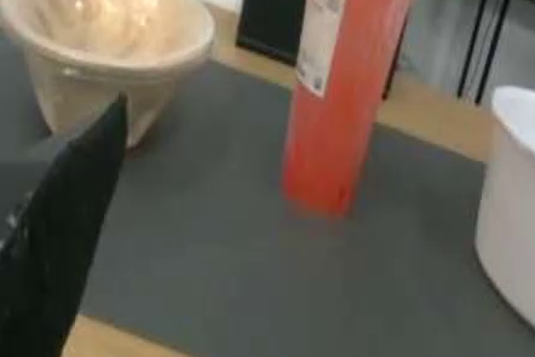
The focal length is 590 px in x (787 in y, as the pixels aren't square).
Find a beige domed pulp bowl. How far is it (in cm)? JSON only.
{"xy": [103, 30], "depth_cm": 49.2}
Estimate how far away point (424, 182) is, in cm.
54.8
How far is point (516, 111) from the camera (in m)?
0.490
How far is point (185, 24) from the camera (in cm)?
48.5
